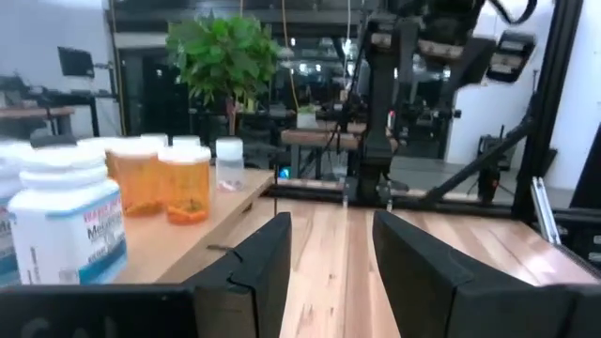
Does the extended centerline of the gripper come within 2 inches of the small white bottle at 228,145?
no
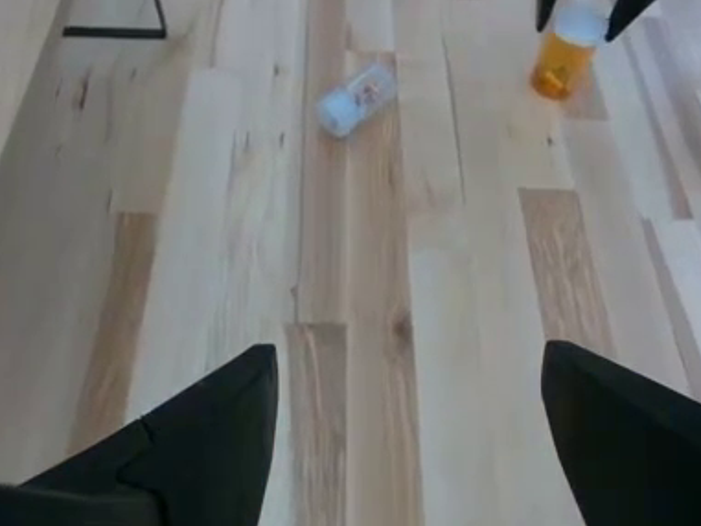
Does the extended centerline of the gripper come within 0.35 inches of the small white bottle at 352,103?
no
